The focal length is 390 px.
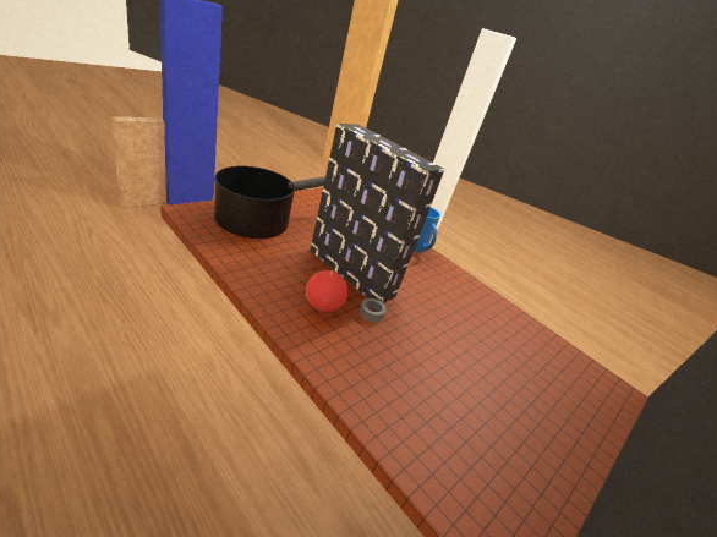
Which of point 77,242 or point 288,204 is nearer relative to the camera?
point 288,204

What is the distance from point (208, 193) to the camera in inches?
91.33

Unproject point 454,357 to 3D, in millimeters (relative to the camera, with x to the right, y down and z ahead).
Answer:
(170, 158, 692)

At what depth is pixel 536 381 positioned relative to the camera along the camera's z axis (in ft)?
2.279

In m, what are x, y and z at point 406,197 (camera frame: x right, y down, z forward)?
(0.080, -0.117, 0.647)

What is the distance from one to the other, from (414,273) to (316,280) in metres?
0.297

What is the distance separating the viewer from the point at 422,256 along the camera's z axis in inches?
38.18

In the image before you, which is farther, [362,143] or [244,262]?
[244,262]

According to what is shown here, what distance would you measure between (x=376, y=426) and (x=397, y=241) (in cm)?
30.6

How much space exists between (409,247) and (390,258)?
0.135ft

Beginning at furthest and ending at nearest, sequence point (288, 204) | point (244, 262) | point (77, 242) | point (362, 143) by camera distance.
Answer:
point (77, 242) → point (288, 204) → point (244, 262) → point (362, 143)

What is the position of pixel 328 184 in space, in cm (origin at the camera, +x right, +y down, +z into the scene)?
(-5.9, -16.5, 76.7)

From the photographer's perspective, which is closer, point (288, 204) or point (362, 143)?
point (362, 143)

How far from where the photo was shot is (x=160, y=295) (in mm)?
1623

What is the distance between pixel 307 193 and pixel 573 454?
851mm

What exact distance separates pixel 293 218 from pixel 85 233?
1.416m

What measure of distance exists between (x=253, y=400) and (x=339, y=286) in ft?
2.753

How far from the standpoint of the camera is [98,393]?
1.213 metres

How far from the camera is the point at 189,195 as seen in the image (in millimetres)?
2241

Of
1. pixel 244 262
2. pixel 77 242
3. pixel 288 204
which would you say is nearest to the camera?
pixel 244 262

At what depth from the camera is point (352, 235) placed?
2.482 feet

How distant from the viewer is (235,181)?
3.014 ft

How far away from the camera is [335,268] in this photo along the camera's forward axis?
816mm
